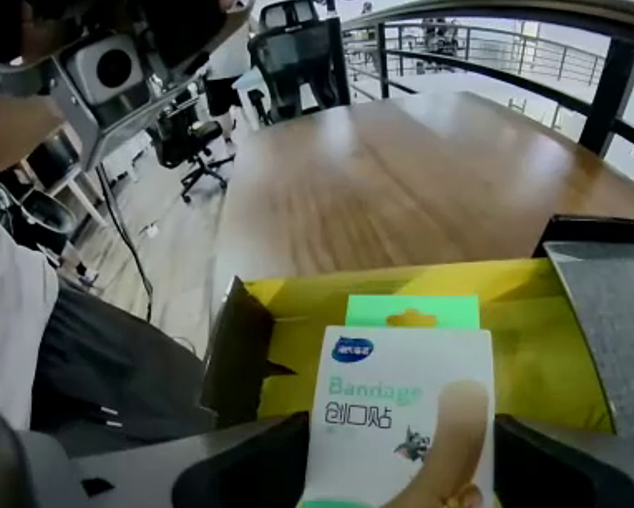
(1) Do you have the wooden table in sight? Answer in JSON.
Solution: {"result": true}
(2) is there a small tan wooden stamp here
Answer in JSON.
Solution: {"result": false}
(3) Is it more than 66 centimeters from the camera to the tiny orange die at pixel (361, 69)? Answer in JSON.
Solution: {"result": null}
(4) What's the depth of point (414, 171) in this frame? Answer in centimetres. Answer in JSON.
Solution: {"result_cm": 30.5}
